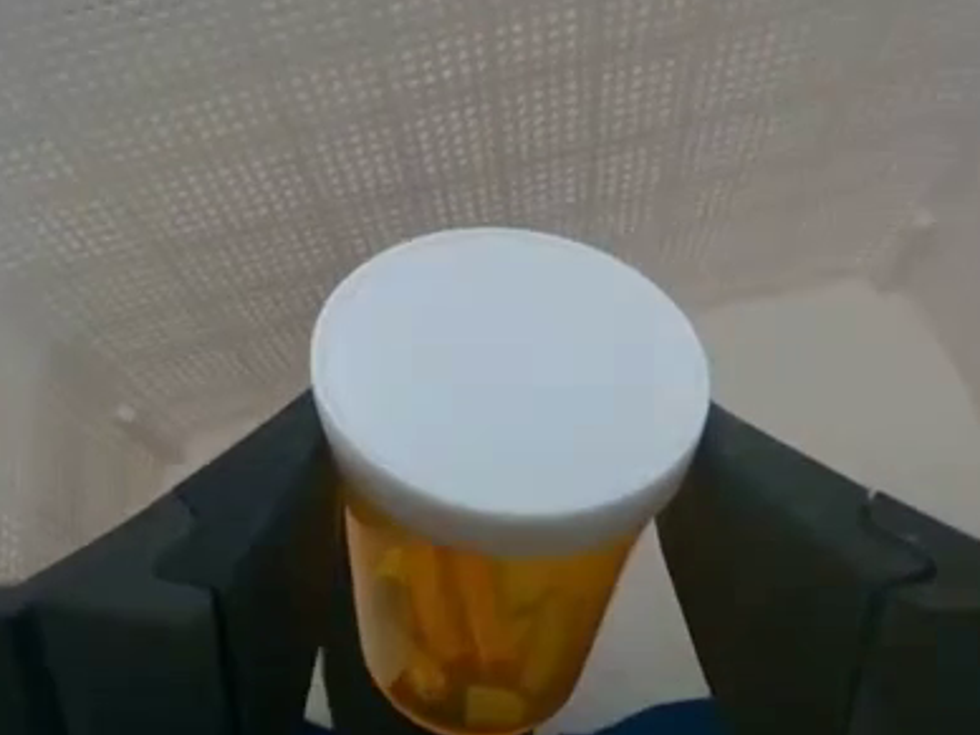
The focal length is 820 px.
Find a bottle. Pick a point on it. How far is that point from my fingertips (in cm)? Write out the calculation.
Where the fingertips would meet: pixel (488, 451), depth ≈ 10.9 cm
Bottle: pixel (508, 367), depth ≈ 9.2 cm
Forward = object depth - fingertip depth = 9.2 - 10.9 = -1.7 cm
Right of the fingertips ≈ 0.1 cm
Down from the fingertips ≈ -1.2 cm
Distance = √(forward² + right² + down²) = √((-1.7)² + 0.1² + (-1.2)²) = 2.1 cm
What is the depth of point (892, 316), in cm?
25.6
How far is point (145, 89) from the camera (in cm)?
16.8
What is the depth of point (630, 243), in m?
0.242
